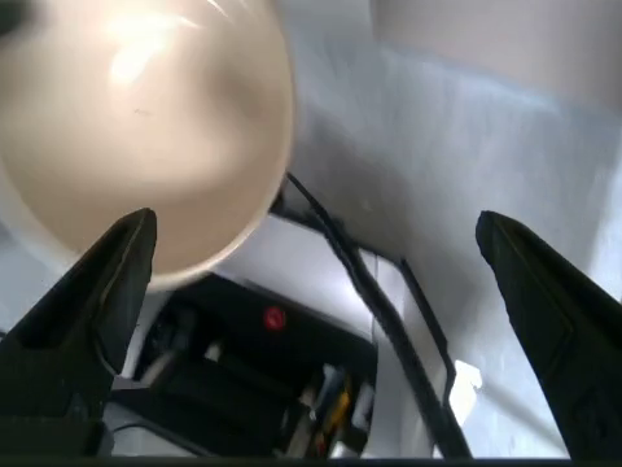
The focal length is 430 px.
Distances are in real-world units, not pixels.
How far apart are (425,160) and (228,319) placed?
0.404 m

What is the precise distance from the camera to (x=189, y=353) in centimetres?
51.7

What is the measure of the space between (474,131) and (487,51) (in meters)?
0.168

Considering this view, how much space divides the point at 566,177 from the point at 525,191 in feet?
0.199

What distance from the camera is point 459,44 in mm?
536

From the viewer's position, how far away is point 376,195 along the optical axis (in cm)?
72.0

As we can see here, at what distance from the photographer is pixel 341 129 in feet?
2.362

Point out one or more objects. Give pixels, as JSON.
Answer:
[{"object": "bowl", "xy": [135, 117]}]

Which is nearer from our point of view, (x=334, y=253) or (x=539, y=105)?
(x=334, y=253)

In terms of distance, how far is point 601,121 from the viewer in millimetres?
647

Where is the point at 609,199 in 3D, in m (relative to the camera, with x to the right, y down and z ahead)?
(0.446, -0.052, 0.657)

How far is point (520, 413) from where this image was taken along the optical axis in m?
0.708

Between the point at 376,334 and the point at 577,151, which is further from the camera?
the point at 577,151

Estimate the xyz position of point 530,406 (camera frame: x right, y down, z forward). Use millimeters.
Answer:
(354, 281, 704)

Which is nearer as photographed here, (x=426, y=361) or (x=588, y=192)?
(x=426, y=361)

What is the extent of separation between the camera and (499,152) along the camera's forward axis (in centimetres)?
67.9

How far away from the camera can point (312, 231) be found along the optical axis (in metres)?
0.494

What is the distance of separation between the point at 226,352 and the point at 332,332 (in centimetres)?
14.7
